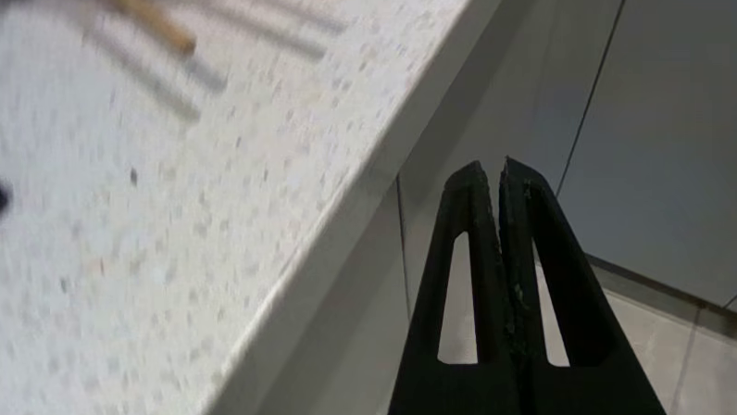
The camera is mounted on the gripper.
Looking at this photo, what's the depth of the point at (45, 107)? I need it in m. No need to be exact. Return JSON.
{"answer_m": 0.24}
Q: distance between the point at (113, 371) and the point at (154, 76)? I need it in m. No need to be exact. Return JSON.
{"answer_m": 0.12}
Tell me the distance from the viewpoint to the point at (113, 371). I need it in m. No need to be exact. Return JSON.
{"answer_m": 0.19}
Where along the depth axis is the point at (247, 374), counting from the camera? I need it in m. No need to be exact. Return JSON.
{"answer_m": 0.20}
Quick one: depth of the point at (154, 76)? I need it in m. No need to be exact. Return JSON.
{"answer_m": 0.24}
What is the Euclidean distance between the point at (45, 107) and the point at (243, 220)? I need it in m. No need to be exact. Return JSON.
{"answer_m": 0.09}
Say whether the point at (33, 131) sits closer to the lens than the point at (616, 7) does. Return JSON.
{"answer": true}
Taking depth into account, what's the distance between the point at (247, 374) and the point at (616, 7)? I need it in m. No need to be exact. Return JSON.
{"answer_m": 0.57}
